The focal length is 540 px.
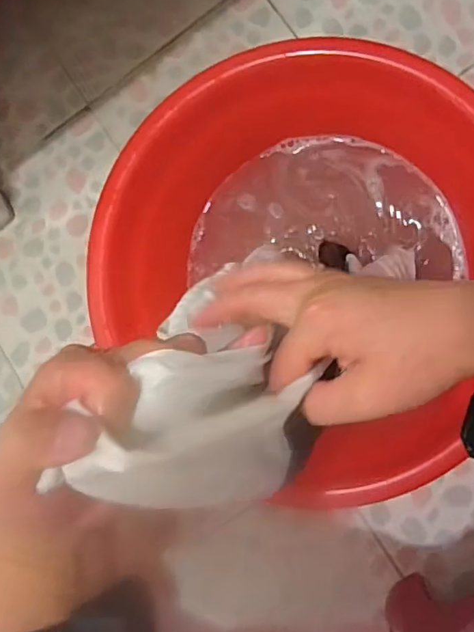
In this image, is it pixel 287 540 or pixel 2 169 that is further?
pixel 2 169

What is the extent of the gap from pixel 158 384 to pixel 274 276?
10.1cm

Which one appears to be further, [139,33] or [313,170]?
[139,33]

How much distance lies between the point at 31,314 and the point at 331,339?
2.249 feet

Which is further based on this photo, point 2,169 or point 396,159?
point 2,169

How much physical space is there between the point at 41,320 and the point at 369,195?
51.6cm

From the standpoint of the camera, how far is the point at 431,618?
675 millimetres

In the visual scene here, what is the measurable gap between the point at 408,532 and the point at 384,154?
0.488 metres

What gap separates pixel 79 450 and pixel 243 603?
25.36 inches

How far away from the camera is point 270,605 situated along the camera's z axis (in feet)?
2.467

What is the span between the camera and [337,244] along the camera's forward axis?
2.179ft

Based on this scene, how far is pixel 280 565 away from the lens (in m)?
0.757

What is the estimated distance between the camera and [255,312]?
300mm

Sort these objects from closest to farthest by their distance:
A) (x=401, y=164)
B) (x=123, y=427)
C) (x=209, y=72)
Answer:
1. (x=123, y=427)
2. (x=209, y=72)
3. (x=401, y=164)

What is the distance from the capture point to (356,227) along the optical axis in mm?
684

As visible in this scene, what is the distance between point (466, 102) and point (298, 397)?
42.3 cm

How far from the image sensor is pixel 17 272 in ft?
2.791

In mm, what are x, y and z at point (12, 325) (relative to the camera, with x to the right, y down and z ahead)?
(-330, 9, 867)

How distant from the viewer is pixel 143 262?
2.124 feet

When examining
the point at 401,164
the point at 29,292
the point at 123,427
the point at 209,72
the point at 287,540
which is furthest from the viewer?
the point at 29,292

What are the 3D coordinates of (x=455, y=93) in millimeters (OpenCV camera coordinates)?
(231, -234, 531)

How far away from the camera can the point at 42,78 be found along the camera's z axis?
84.5 cm

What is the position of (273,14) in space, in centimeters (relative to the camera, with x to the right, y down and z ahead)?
(5.5, -44.4, 76.3)
